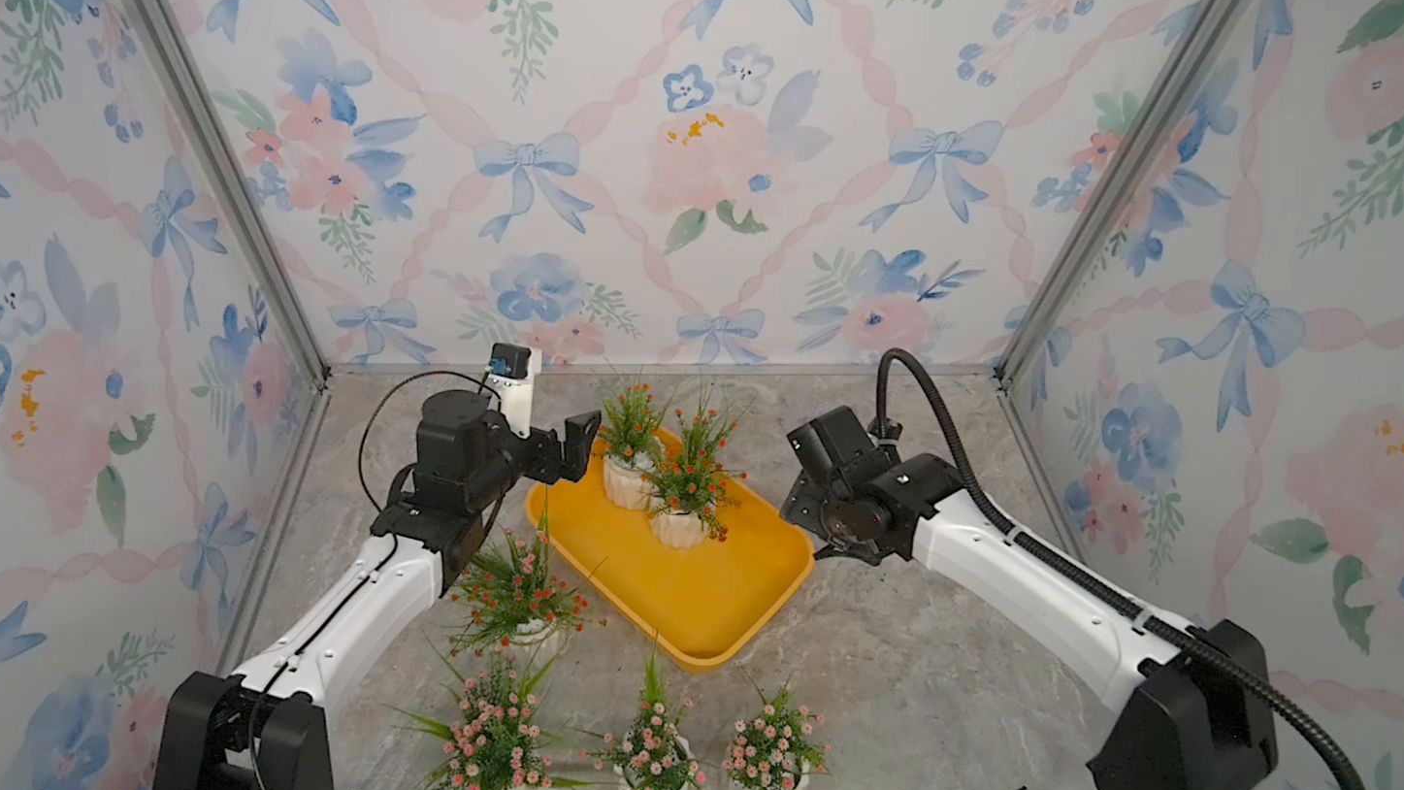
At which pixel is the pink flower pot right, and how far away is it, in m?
(767, 763), 0.691 m
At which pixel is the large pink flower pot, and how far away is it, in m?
(496, 744), 0.693 m
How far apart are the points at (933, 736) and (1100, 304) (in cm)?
66.0
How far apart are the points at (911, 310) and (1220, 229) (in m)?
0.41
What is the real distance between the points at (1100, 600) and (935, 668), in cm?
47.0
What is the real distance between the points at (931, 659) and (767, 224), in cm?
63.5
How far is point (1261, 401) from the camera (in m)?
0.78
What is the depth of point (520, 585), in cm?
80.9
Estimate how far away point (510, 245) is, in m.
1.08
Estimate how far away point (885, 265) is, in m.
1.11
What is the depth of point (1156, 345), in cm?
93.0
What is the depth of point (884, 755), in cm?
84.4
